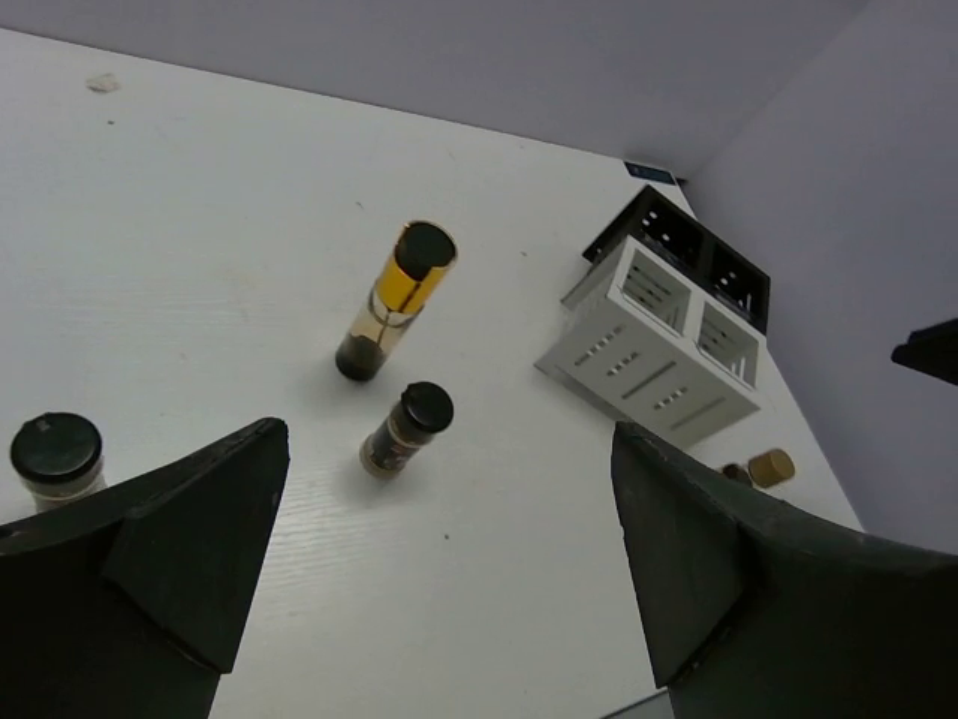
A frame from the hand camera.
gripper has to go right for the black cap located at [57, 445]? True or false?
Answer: False
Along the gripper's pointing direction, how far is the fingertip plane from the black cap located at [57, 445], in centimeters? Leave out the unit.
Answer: 7.9
